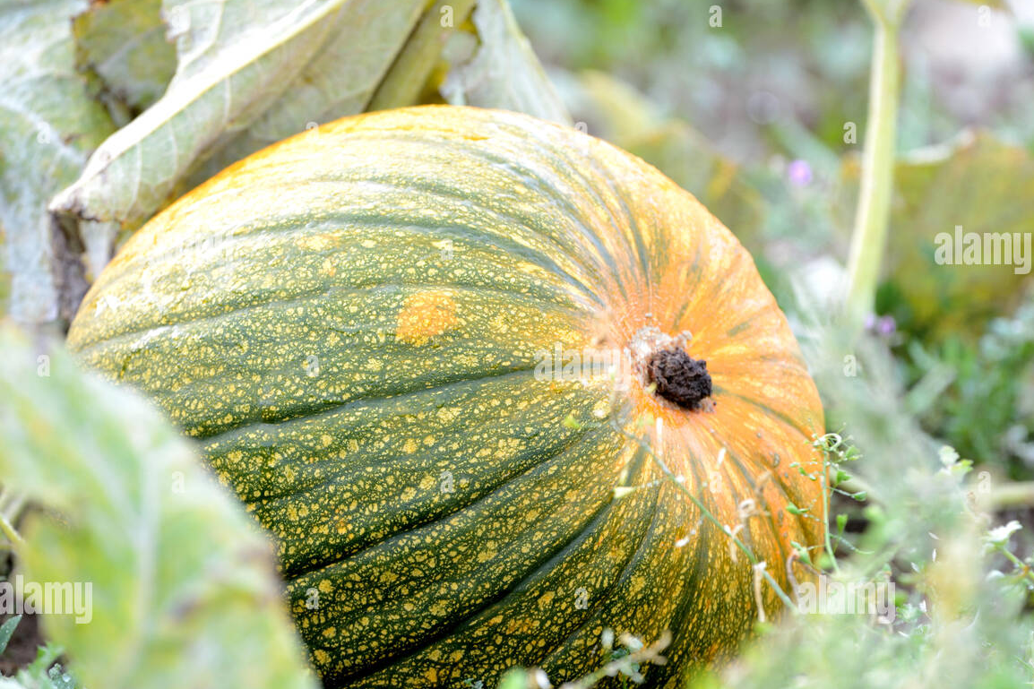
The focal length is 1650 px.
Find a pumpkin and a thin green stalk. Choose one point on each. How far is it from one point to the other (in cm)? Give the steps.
Pumpkin: pixel (477, 404), depth ≈ 60.3 cm
Thin green stalk: pixel (874, 174), depth ≈ 85.3 cm
Gap in the image plane ≈ 22.4 cm
Depth gap = 85.3 - 60.3 = 25.0 cm
Straight-line distance = √(gap in the image plane² + depth gap²) = √(22.4² + 25.0²) = 33.6 cm
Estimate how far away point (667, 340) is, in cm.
64.0
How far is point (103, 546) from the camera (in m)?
0.47
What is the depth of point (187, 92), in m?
0.70
